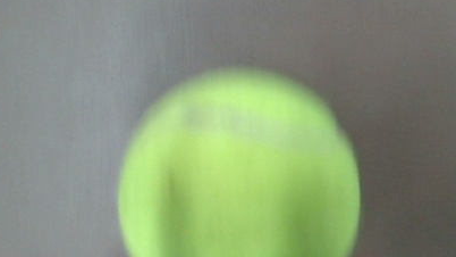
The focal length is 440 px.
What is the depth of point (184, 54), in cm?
14.7
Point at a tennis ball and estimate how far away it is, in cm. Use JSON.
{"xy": [241, 190], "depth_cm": 12.3}
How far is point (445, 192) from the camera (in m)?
0.16
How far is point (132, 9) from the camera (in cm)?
14.5
